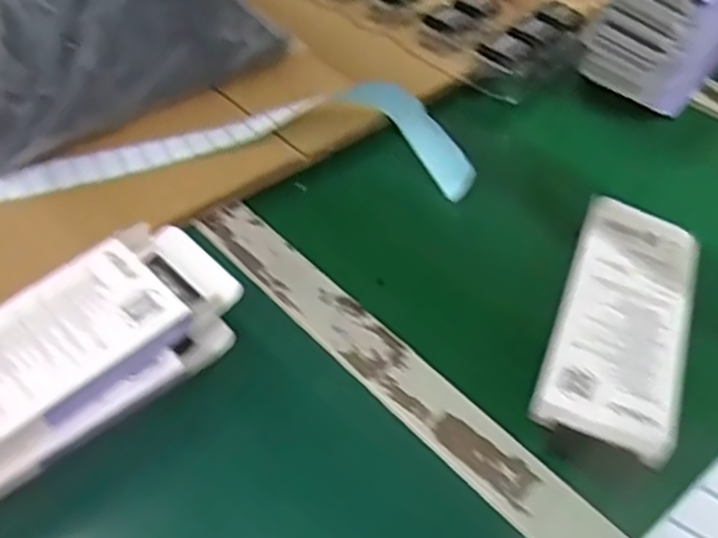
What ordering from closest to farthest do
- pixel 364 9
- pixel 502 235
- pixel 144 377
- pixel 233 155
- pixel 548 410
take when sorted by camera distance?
pixel 144 377 < pixel 548 410 < pixel 233 155 < pixel 502 235 < pixel 364 9

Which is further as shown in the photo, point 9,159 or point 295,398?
point 9,159

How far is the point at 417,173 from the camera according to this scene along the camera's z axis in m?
0.61

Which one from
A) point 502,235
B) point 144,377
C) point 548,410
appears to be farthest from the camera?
point 502,235

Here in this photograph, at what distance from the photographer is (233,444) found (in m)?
0.44

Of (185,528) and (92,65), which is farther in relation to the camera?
(92,65)

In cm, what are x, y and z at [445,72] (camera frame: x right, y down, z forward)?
(7.8, -17.7, 67.4)

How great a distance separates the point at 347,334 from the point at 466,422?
91mm

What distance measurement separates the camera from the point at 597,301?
46.0cm

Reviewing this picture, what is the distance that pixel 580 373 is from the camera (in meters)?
0.43

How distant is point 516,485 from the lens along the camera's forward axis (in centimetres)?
40.2

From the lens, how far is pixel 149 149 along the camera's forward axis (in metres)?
0.55

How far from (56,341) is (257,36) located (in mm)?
342

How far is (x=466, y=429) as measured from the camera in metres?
0.42

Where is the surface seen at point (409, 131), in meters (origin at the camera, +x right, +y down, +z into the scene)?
(0.039, -0.108, 0.581)

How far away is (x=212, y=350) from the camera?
0.41 metres

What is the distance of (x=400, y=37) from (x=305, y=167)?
20.3cm

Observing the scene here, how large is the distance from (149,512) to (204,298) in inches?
5.63

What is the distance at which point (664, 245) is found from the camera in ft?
1.67

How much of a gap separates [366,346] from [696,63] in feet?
1.35

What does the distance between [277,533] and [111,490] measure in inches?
4.04

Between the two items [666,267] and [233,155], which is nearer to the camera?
[666,267]

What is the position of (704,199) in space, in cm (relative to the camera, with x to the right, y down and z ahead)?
(29.6, -6.0, 65.3)
